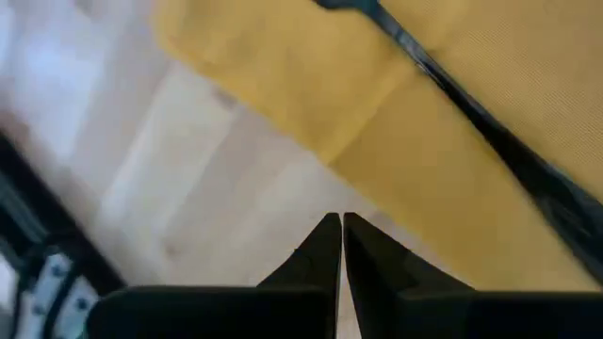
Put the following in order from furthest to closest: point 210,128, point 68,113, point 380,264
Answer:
point 68,113, point 210,128, point 380,264

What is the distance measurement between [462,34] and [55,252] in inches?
11.91

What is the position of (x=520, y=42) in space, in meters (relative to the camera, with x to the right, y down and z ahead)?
(0.078, -0.047, 0.108)

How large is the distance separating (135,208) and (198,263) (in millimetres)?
61

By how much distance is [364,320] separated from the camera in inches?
2.83

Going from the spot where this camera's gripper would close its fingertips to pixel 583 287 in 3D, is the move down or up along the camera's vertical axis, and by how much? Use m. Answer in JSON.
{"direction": "down", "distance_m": 0.026}

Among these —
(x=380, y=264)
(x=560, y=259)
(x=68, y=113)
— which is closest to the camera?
(x=380, y=264)

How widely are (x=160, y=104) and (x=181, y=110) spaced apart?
16 mm

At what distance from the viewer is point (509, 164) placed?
0.12m

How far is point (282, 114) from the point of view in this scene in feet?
0.50

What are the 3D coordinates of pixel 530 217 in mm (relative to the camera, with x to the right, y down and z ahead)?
(90, 18, 120)

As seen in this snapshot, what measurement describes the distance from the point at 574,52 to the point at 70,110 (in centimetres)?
28.4

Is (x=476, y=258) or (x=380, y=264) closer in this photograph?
(x=380, y=264)

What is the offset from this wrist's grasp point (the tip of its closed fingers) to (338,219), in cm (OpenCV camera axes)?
(0.1, -0.4, -1.4)

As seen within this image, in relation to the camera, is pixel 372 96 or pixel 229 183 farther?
pixel 229 183

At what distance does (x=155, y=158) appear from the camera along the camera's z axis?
0.19m

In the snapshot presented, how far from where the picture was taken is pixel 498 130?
0.12m

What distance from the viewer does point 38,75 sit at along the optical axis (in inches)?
8.76

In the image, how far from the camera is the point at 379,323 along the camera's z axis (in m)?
0.06

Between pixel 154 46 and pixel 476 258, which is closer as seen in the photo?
pixel 476 258

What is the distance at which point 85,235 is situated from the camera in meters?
0.24

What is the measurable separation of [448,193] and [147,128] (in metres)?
0.17

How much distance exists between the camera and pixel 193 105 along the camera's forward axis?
174 mm

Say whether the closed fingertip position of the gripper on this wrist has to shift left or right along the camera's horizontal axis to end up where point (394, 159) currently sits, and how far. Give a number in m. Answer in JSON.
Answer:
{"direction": "right", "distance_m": 0.030}

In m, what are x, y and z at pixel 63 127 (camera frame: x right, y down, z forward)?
(-0.179, -0.033, 0.224)

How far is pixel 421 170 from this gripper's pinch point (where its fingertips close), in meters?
0.05

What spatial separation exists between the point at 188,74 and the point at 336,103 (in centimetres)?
8.9
